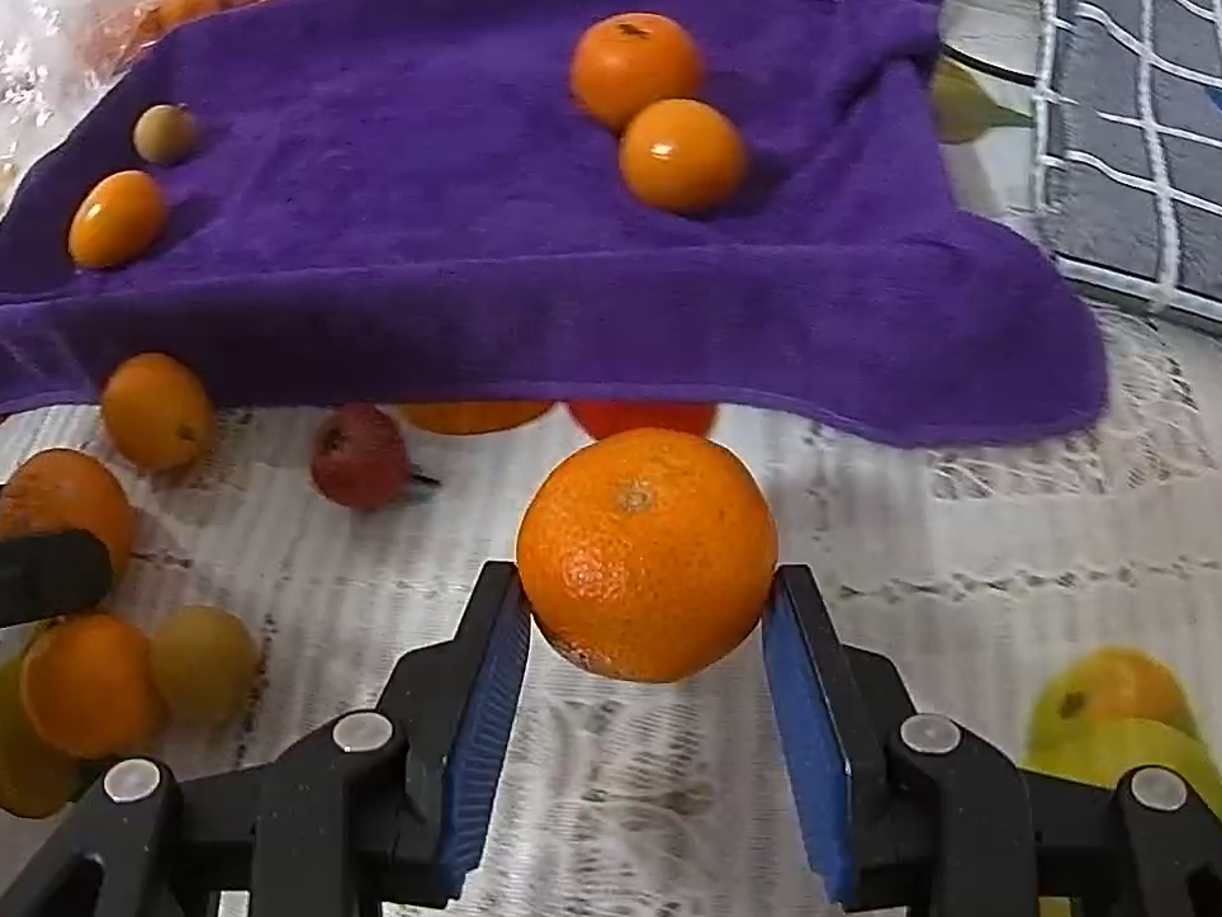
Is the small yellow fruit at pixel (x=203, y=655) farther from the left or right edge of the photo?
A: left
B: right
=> B
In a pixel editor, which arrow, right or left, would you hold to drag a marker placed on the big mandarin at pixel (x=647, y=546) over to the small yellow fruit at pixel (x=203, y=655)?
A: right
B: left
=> B
